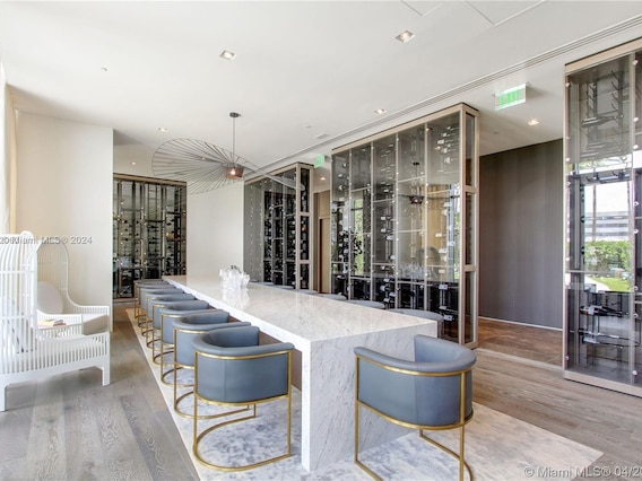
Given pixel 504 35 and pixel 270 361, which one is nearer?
pixel 270 361

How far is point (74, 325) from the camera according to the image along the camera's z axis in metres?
3.82

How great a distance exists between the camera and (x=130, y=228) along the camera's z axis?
9.82 metres

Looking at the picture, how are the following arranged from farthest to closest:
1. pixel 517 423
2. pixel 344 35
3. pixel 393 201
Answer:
pixel 393 201
pixel 344 35
pixel 517 423

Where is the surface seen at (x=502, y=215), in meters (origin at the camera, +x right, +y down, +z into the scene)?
(3.74, -0.53, 7.41)

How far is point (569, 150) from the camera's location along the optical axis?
13.7 feet

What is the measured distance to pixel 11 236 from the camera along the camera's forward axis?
3181 millimetres

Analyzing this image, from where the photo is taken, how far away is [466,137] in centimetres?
519

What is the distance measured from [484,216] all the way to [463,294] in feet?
10.8

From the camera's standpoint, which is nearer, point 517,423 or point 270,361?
point 270,361

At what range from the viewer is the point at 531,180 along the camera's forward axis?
22.7 ft

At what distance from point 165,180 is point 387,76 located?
809 cm

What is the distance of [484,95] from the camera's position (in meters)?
4.79

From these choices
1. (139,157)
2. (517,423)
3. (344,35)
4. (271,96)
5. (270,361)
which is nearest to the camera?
(270,361)

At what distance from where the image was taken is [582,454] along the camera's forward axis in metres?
2.52

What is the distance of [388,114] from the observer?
18.3ft

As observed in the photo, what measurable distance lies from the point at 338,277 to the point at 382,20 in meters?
4.99

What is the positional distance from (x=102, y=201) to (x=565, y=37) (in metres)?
6.76

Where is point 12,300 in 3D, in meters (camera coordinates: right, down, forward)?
(-2.72, 0.53, 3.00)

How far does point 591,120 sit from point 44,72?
21.2ft

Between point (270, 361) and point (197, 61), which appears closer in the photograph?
point (270, 361)

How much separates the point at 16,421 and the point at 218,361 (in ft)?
6.73

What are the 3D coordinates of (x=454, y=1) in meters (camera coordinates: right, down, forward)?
(1.13, -2.02, 3.02)
